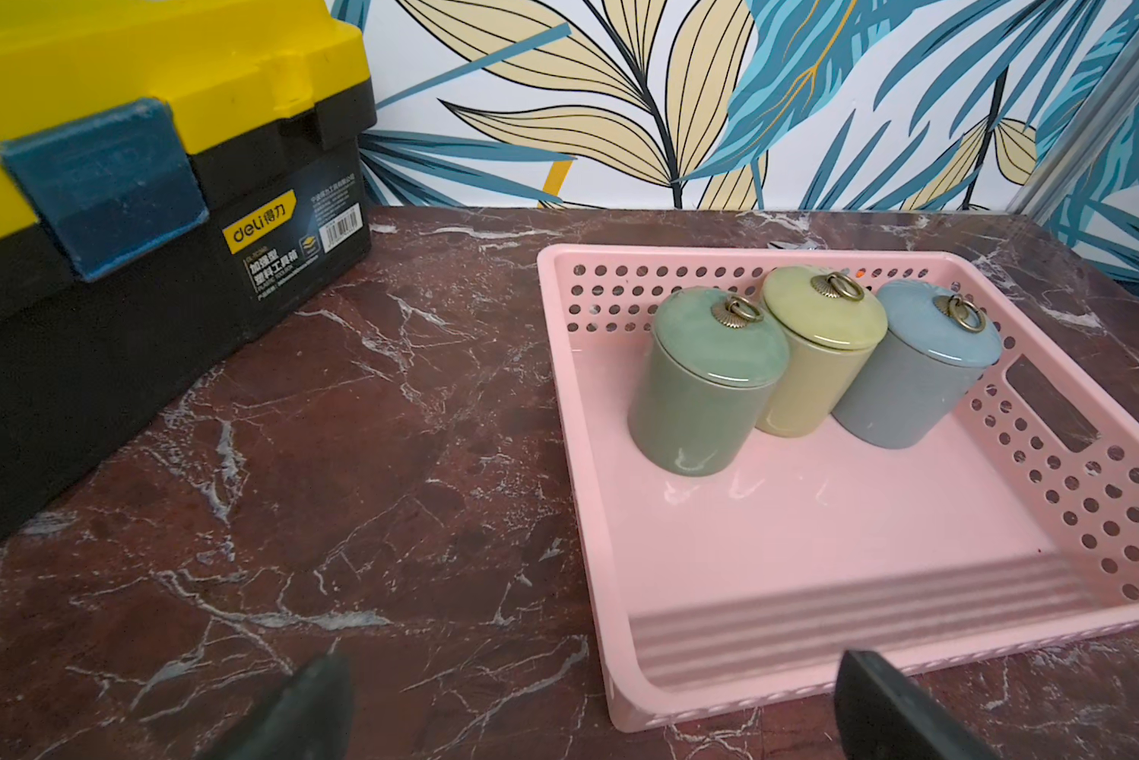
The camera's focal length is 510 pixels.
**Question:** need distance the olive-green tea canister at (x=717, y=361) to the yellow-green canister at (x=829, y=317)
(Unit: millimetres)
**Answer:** 88

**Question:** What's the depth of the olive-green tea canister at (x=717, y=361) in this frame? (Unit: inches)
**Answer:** 10.8

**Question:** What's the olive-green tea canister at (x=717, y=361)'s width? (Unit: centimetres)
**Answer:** 7.0

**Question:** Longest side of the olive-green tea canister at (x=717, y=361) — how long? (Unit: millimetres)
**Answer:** 108

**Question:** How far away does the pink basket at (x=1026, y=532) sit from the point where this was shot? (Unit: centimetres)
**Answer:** 34.1

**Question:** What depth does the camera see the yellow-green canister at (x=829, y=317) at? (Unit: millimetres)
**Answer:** 309

